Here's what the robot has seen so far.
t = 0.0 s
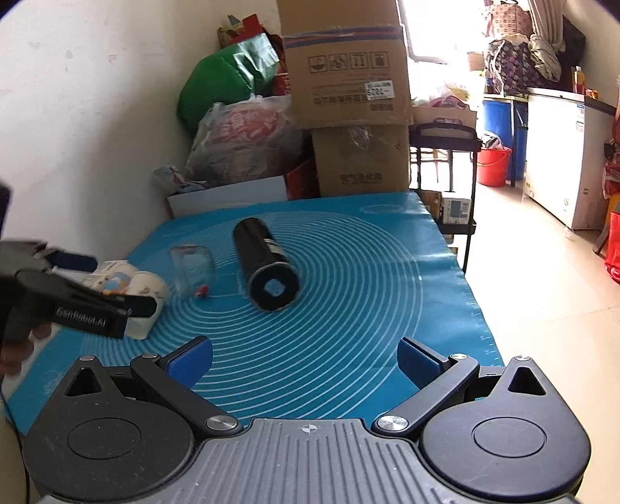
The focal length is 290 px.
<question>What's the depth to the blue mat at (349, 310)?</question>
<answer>34.0 centimeters</answer>
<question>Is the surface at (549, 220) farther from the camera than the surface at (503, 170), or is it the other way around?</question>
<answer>the surface at (503, 170)</answer>
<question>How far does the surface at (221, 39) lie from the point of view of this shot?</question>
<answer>103.0 centimeters</answer>
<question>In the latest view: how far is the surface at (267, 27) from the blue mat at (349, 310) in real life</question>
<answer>127.4 centimeters</answer>
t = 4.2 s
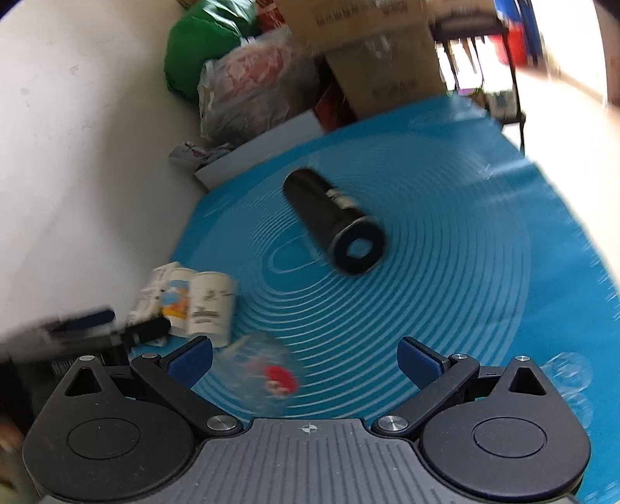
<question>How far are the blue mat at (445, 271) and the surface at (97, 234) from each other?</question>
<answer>56.3 centimeters</answer>
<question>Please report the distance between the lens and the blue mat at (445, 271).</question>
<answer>25.8 centimeters</answer>
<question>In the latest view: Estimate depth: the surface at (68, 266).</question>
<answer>36.5 centimeters</answer>
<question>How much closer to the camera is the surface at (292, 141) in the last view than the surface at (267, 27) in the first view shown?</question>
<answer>31.7 centimeters</answer>
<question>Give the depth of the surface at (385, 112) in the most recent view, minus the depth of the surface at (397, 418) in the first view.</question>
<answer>52.2 centimeters</answer>
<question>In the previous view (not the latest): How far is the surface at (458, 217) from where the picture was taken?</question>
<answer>74.1 centimeters</answer>
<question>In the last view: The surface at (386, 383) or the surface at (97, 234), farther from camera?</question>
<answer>the surface at (97, 234)</answer>
